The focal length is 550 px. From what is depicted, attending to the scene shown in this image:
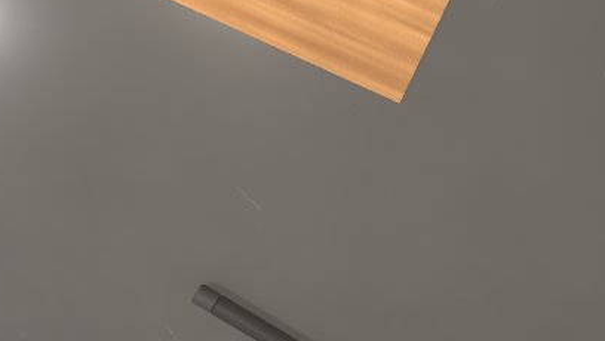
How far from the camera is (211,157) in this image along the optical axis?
22.8 centimetres

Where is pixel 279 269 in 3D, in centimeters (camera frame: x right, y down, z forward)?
(-1.0, 4.2, 23.8)

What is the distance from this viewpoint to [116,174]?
0.23 m

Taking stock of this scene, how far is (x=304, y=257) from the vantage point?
0.23 meters

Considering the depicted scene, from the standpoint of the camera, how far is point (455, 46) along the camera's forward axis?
0.687 ft

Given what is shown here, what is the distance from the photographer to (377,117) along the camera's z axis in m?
0.22

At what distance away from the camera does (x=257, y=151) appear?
0.741ft

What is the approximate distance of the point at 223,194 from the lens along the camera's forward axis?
232 millimetres

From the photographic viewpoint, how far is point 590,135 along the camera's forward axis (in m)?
0.21

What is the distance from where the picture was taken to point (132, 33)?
0.22m
